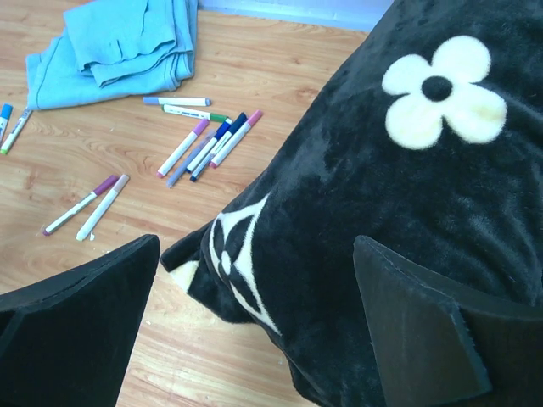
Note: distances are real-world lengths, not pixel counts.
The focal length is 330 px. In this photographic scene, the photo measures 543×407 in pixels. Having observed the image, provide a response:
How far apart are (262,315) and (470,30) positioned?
30.3 centimetres

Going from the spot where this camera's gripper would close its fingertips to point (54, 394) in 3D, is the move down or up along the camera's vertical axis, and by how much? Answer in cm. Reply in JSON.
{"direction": "down", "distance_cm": 2.8}

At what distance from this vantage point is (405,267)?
0.341ft

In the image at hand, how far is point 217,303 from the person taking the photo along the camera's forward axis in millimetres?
438

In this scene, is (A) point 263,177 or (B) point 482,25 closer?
(B) point 482,25

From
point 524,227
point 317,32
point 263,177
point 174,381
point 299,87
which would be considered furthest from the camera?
point 317,32

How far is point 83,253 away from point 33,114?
0.306m

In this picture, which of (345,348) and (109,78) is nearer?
(345,348)

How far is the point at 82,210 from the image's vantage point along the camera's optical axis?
1.737 ft

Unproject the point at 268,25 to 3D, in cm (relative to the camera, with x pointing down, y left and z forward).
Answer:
(-32.9, 0.1, 61.5)

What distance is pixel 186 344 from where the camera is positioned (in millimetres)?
441

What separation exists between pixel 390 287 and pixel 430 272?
13 millimetres

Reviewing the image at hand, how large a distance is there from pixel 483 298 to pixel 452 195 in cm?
18.8

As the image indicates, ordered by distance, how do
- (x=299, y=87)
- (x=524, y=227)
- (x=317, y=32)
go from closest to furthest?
(x=524, y=227) < (x=299, y=87) < (x=317, y=32)

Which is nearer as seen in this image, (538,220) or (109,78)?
(538,220)

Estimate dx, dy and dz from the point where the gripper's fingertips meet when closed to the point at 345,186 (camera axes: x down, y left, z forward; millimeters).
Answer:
(-32, -71, 127)

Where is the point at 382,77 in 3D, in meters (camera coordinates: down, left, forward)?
(-0.113, -0.103, 0.300)

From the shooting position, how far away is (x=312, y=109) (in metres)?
0.370

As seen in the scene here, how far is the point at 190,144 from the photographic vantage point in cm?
54.3

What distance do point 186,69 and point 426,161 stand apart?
460 millimetres

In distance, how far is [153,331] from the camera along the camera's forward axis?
45.2cm

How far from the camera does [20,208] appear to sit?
545 millimetres

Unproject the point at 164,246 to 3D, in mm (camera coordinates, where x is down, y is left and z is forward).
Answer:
(67, 156, 492)

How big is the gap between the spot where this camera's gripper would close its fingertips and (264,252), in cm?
16.3

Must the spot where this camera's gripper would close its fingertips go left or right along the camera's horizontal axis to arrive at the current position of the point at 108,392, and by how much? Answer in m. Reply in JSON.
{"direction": "left", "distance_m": 0.045}

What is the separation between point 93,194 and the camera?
0.527m

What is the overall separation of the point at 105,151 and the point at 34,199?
14.1 cm
